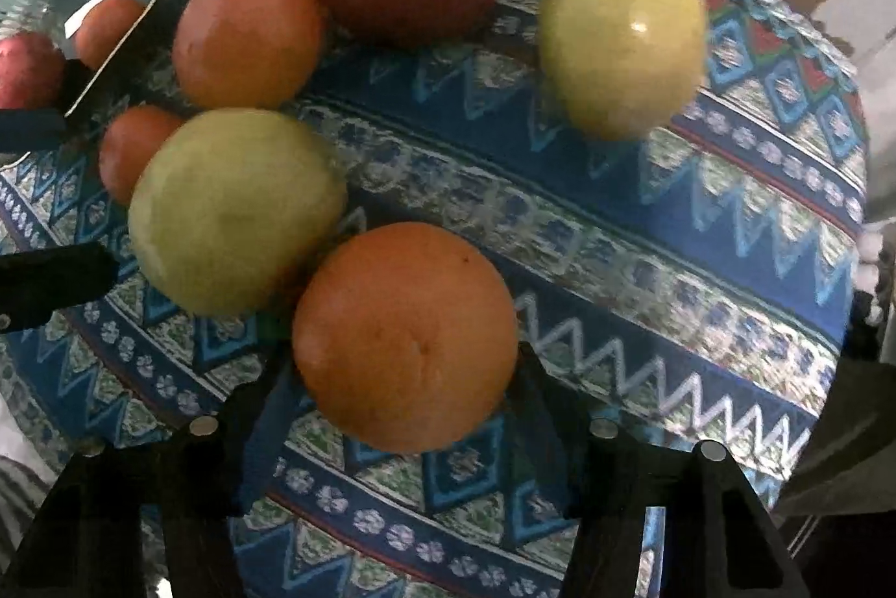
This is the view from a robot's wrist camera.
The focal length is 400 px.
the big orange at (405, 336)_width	5.8cm.
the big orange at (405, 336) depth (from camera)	8.9cm.
